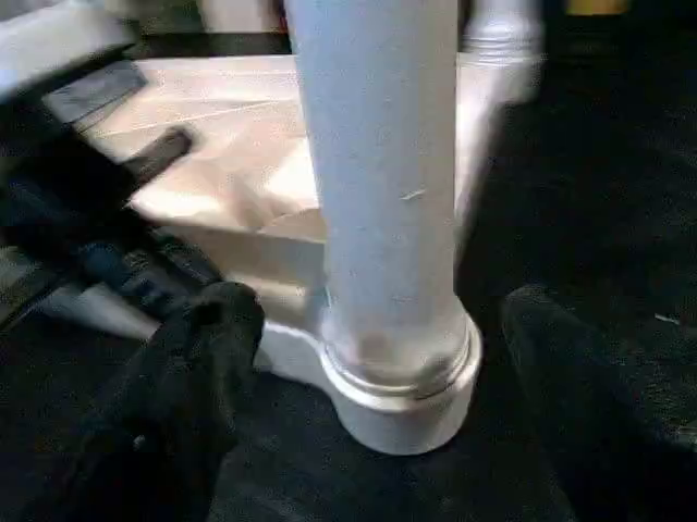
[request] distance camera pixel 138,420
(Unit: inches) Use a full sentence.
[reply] Pixel 138,420 appears at a camera distance of 2.5 inches.
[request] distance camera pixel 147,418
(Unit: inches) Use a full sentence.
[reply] Pixel 147,418 appears at a camera distance of 2.6 inches.
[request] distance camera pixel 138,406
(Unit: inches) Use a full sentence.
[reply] Pixel 138,406 appears at a camera distance of 2.6 inches.
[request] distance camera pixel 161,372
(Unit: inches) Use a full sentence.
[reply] Pixel 161,372 appears at a camera distance of 2.8 inches.
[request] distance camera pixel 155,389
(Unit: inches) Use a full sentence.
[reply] Pixel 155,389 appears at a camera distance of 2.7 inches.
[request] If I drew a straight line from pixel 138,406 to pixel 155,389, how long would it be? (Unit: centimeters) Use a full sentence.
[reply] The distance from pixel 138,406 to pixel 155,389 is 0.4 centimeters.
